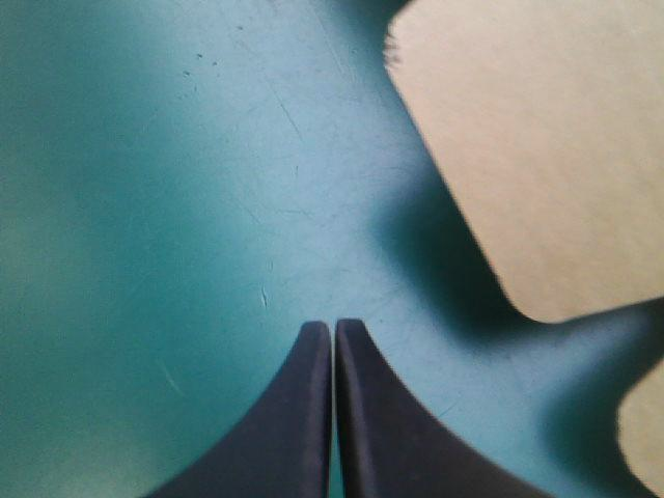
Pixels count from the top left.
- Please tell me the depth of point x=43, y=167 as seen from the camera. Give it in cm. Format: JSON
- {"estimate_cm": 27.7}
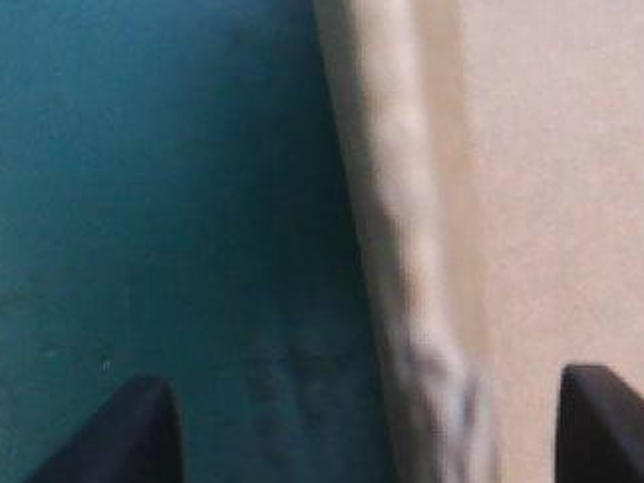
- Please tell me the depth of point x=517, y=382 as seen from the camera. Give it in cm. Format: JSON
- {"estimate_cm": 18.8}
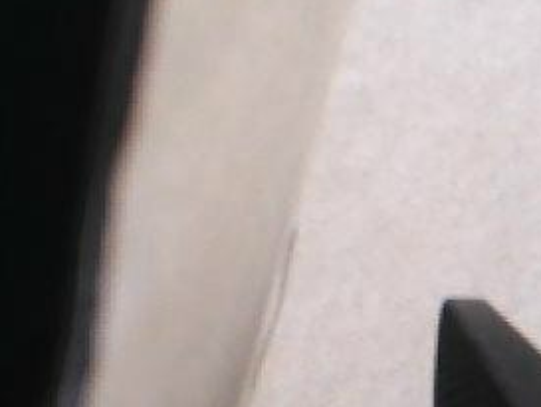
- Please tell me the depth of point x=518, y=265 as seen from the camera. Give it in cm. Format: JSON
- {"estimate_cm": 22.0}
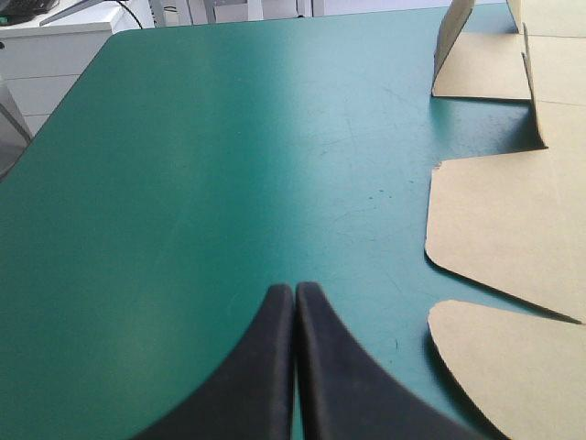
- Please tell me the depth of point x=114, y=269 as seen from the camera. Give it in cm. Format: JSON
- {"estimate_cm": 35.9}
